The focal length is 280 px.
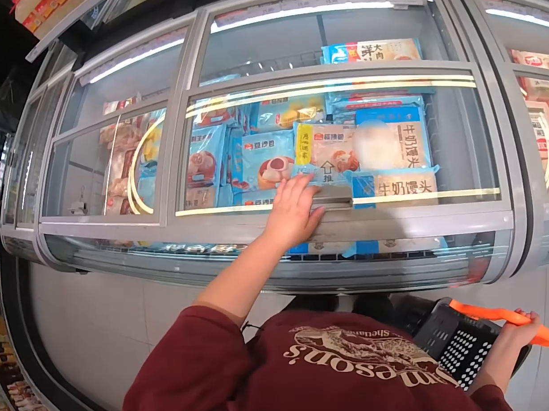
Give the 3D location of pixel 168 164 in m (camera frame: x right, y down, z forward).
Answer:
(-0.242, -0.090, 0.588)

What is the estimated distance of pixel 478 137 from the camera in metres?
0.45

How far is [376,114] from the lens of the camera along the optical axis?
75.4cm

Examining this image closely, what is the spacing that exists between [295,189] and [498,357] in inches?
18.71

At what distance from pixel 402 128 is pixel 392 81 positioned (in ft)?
0.49

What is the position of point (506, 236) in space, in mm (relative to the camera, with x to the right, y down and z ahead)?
(417, 63, 370)

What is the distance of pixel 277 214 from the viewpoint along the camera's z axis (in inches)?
18.19

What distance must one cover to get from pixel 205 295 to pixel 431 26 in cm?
82.5

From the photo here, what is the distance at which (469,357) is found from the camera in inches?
27.60

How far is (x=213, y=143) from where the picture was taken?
33.37 inches

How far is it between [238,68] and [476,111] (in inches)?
30.84

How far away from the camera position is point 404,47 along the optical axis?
0.64 metres

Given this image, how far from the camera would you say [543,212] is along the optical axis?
1.085 feet

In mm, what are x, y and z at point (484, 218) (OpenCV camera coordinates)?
(369, 27, 386)

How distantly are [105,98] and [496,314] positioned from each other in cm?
150.0

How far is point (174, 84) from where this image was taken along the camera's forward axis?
618 mm

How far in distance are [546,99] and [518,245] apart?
583mm

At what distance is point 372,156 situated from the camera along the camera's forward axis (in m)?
0.75
